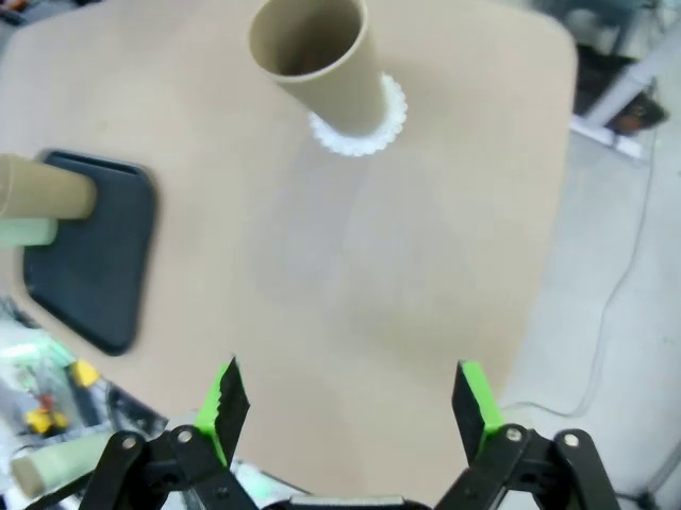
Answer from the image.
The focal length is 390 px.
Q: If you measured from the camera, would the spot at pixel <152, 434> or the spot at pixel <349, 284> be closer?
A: the spot at pixel <349, 284>
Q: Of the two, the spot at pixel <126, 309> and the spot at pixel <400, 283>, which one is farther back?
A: the spot at pixel <126, 309>
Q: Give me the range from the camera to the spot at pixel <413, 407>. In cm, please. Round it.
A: 37 cm
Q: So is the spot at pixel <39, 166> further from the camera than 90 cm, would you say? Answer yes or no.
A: no
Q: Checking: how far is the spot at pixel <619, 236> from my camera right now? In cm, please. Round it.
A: 102 cm
